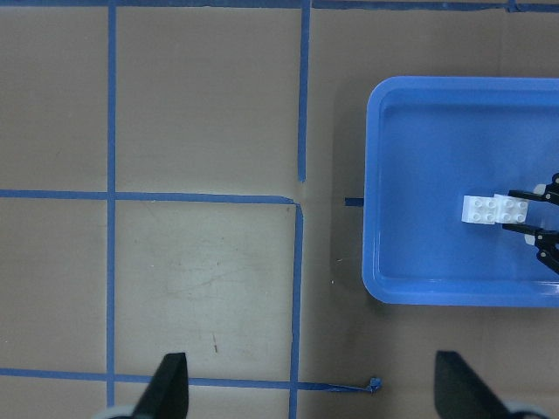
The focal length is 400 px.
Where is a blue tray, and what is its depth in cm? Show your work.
Position in the image: (449, 139)
Endpoints: (460, 305), (464, 78)
Size in pixels = √((464 - 460)² + (305 - 78)²) = 227 px
True size ≈ 26.3 cm
Depth = focal length · true size / size in pixels = 400 · 26.3 / 227 = 46.3 cm
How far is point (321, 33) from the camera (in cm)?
49.7
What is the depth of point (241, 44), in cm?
50.2
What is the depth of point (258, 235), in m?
0.515
